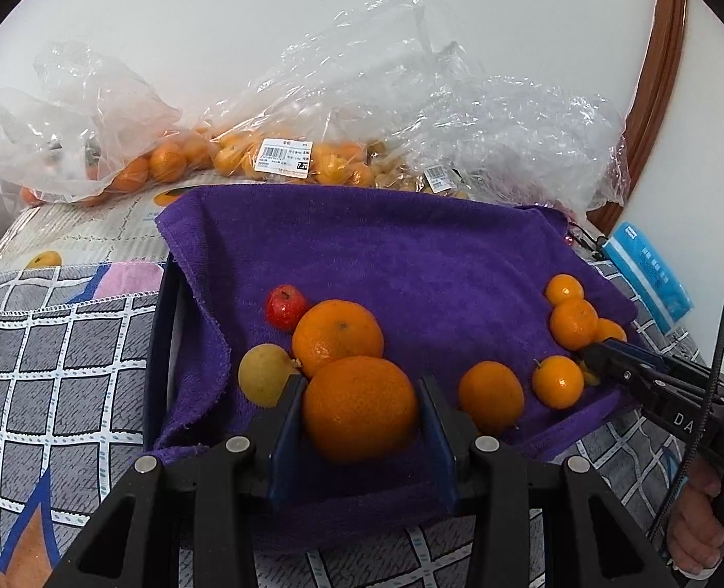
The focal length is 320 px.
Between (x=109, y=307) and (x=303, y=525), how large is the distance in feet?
0.536

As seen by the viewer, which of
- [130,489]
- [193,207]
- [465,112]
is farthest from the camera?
[465,112]

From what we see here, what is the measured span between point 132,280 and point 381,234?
0.607 ft

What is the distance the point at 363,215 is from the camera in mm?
239

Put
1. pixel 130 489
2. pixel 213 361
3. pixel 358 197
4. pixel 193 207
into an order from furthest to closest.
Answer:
1. pixel 358 197
2. pixel 193 207
3. pixel 213 361
4. pixel 130 489

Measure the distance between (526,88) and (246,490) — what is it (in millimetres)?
358

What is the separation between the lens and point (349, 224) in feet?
0.776

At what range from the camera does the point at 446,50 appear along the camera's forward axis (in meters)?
0.310

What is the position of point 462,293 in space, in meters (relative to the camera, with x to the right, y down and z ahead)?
(0.072, 0.000, 0.220)

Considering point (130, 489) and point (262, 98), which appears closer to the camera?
point (130, 489)

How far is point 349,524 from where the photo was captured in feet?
0.263

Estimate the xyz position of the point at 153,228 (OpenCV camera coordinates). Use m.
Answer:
(-0.164, -0.053, 0.207)

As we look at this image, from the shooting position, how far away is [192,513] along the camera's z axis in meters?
0.058

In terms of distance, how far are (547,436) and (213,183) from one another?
0.328 meters

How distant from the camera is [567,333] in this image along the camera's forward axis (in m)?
0.193

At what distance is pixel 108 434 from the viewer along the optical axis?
0.095 m

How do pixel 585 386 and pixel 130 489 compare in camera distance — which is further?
pixel 585 386

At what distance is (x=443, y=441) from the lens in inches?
3.07

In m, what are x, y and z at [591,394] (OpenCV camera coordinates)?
(0.160, 0.069, 0.171)

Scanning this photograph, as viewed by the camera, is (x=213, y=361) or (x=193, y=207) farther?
(x=193, y=207)

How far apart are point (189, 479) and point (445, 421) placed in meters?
0.073

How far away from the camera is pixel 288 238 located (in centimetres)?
21.5

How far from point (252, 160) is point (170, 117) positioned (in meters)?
0.098
